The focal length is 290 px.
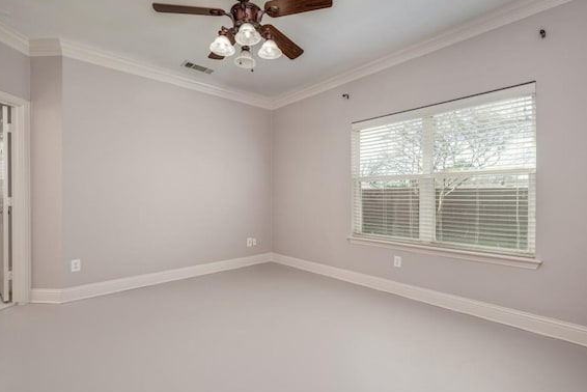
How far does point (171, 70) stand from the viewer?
378 cm

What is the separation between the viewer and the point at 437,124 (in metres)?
3.16

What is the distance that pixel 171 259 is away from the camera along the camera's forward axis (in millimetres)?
3920

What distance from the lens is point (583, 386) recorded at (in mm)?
1813

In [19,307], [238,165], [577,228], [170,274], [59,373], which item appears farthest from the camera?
[238,165]

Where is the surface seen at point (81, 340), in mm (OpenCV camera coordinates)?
(-1680, 1145, 2283)

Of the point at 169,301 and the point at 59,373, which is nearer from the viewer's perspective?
the point at 59,373

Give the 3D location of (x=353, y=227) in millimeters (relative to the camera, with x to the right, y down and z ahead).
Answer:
(790, 421, 3928)

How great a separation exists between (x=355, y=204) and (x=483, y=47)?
212cm

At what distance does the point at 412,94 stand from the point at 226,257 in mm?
3364

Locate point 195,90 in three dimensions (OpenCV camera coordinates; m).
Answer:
(-1.39, -1.49, 4.14)

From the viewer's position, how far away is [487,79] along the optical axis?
109 inches

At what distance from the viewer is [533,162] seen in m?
2.55

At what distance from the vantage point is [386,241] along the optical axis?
3.56m

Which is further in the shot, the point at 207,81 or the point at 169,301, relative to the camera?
the point at 207,81

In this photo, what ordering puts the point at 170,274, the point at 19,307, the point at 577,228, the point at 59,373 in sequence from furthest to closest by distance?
the point at 170,274
the point at 19,307
the point at 577,228
the point at 59,373

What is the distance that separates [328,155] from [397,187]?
1132 mm

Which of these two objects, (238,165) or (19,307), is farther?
(238,165)

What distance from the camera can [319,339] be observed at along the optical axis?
7.73ft

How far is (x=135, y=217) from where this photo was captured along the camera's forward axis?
3.61 metres

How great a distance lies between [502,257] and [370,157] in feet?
5.80

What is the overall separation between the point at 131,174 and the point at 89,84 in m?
1.08

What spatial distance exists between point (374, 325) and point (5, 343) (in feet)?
9.75
